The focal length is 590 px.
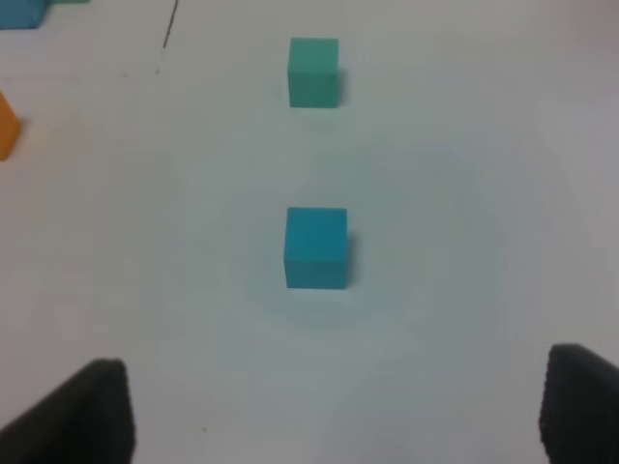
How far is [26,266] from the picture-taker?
414mm

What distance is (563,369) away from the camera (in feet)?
0.361

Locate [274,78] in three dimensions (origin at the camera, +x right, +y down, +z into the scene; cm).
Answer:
(-3.3, -13.8, 52.9)

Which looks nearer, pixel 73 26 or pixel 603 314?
pixel 603 314

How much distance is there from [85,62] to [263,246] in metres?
0.265

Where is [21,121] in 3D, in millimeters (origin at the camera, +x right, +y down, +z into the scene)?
(-242, -93, 497)

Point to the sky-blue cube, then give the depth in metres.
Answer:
[316,247], 0.375 metres

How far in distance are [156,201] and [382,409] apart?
226mm

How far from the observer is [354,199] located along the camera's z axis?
1.474ft

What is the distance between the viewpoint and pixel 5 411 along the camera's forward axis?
356 mm

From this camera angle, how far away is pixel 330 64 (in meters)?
0.479

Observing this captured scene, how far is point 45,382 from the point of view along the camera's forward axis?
366 millimetres

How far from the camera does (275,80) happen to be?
52.8 centimetres

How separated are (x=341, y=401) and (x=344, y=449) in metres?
0.028

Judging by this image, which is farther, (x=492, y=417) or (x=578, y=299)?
(x=578, y=299)

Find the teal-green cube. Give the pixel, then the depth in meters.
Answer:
[313, 72], 0.475 meters

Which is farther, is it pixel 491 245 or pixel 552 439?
pixel 491 245

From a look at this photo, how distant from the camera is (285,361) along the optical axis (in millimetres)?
374
